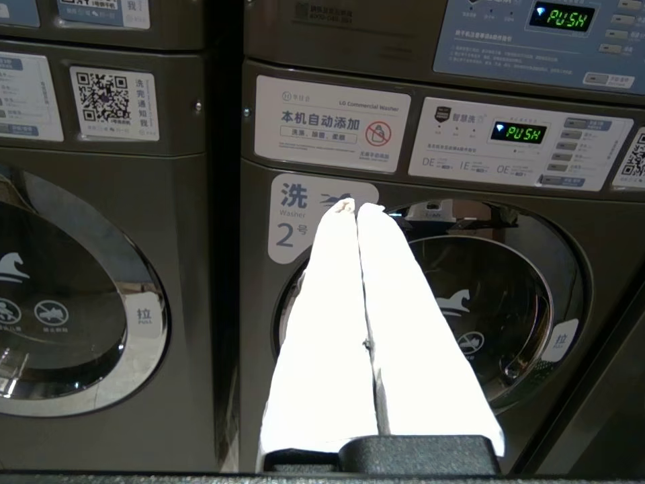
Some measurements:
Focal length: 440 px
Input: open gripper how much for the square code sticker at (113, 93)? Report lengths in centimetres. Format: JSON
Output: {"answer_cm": 10.2}
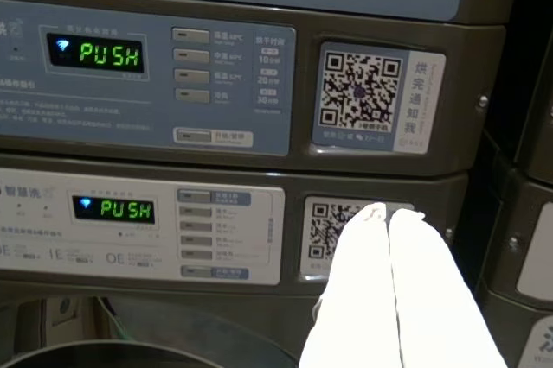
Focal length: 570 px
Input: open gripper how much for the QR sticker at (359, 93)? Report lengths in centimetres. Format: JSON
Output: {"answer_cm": 6.3}
